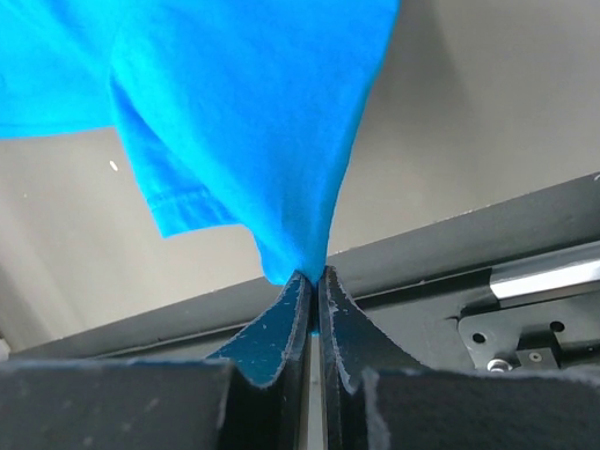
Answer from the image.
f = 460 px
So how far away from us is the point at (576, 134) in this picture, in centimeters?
18.4 cm

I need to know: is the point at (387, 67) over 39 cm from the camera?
No

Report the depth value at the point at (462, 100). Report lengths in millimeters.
202 mm

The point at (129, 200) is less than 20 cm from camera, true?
No

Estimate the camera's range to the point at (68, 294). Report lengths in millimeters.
469 mm

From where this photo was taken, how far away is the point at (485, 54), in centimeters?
18.9 cm

